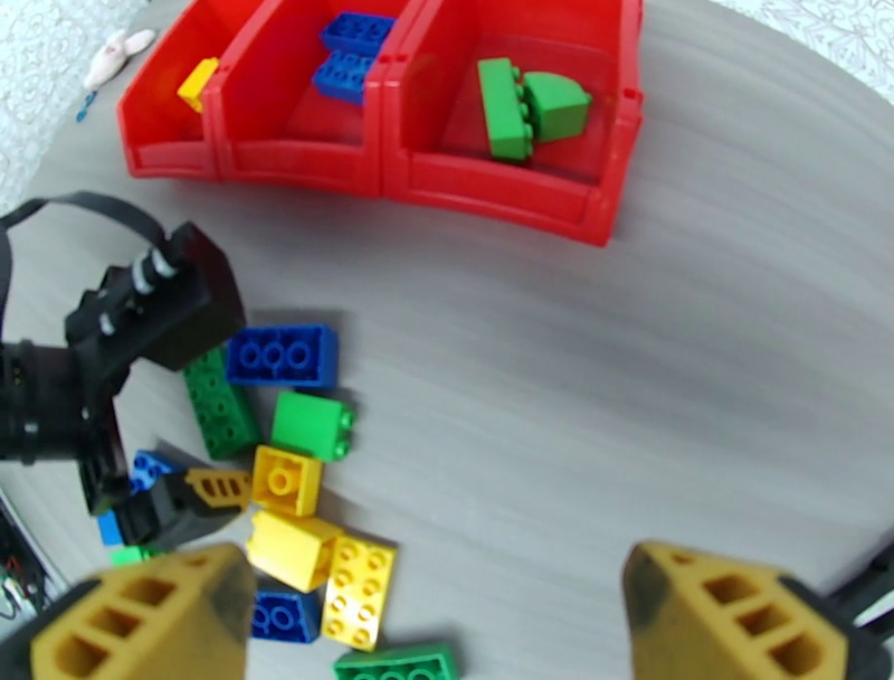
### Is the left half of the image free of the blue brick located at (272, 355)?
no

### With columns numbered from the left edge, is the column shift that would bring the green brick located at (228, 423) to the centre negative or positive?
positive

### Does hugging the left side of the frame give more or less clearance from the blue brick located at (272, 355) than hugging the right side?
less

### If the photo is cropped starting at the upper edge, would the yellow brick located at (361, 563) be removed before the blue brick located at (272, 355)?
no

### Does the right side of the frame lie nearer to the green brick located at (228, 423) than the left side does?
no

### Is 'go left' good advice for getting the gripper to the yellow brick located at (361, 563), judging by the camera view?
yes

